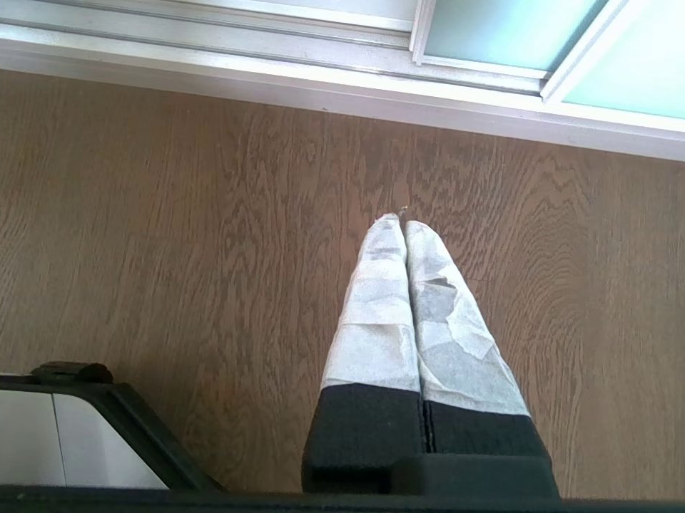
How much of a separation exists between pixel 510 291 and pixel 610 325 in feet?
0.509

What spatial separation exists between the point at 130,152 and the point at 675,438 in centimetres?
88.9

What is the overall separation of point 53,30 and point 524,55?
2.088 ft

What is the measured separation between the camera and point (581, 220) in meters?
0.667

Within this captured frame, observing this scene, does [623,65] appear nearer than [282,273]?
Yes

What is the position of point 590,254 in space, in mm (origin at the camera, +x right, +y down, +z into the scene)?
(365, -3, 661)

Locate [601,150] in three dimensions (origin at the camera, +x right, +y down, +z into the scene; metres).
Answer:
(0.394, -0.161, 0.680)

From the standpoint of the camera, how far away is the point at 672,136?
631mm

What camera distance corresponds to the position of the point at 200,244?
2.169 feet

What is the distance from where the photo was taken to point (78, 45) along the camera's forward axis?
636 millimetres

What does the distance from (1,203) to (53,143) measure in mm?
112

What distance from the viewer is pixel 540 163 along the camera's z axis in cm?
67.9

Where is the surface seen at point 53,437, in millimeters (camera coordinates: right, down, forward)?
(-237, 149, 383)

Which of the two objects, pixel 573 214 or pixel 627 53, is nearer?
pixel 627 53

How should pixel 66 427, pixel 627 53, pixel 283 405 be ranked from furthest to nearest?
pixel 283 405
pixel 627 53
pixel 66 427

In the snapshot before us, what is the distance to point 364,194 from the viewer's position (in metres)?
0.673

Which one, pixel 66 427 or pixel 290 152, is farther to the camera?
pixel 290 152

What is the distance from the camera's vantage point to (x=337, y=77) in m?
0.630

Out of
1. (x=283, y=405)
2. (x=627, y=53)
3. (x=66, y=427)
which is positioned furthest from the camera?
(x=283, y=405)

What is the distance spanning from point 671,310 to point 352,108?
0.558m

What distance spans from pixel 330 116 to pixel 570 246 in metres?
0.406

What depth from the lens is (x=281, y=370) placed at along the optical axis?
0.632 metres

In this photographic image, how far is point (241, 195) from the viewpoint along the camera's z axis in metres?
0.673
